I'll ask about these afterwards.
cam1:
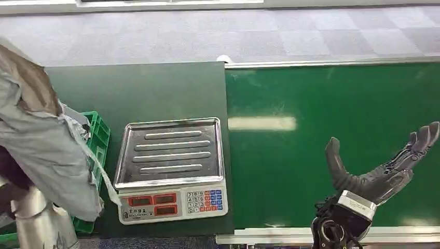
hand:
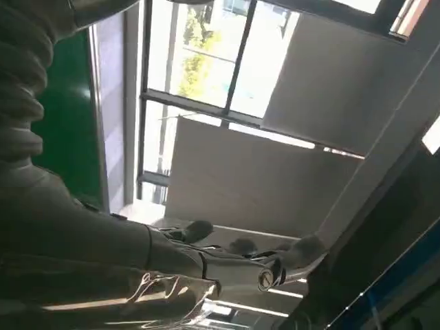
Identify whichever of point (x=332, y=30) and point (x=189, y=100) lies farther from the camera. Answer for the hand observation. Point (x=189, y=100).
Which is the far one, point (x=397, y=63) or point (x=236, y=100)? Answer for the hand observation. Point (x=236, y=100) is further.
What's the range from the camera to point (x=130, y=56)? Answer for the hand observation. Depth: 219 cm.
